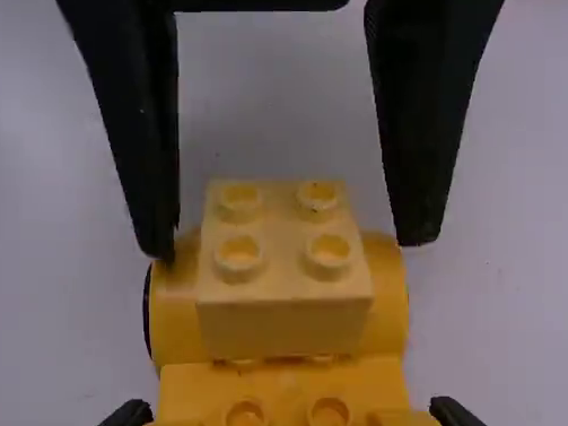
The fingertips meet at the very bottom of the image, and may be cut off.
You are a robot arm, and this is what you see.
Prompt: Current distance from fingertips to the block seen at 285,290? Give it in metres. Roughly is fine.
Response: 0.03

